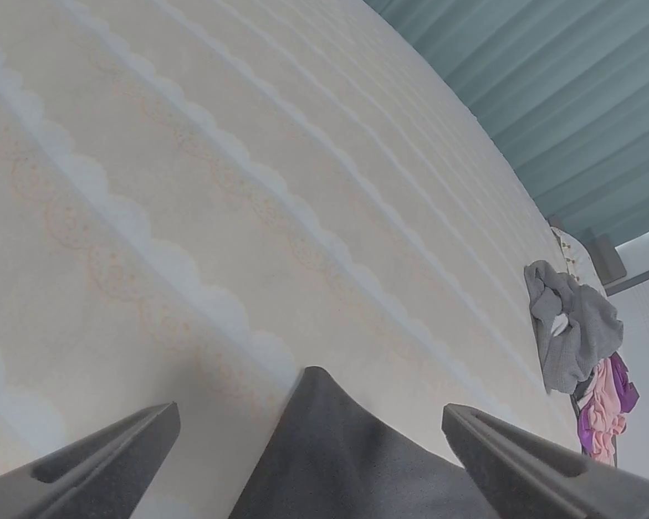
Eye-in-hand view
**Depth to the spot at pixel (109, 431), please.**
59 mm

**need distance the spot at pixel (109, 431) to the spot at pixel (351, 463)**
97 mm

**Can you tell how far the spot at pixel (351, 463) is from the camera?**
109 mm

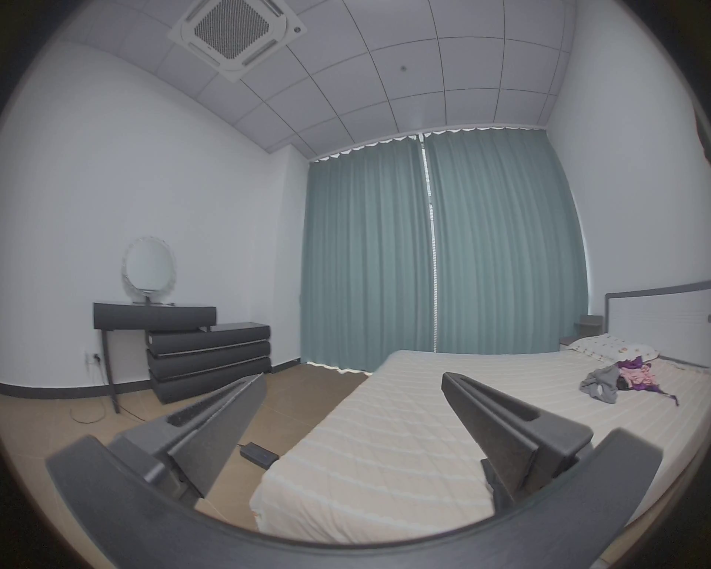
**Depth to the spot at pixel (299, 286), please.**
2407 mm

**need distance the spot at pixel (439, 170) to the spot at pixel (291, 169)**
1853 mm

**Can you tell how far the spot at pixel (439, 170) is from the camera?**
1860 mm

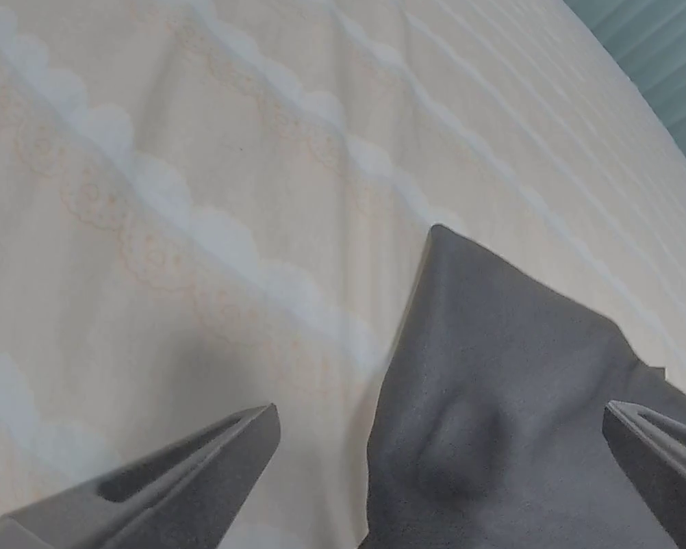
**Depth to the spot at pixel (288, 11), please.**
168 mm

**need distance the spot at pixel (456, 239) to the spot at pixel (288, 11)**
154 mm

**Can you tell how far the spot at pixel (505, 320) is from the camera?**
143 mm

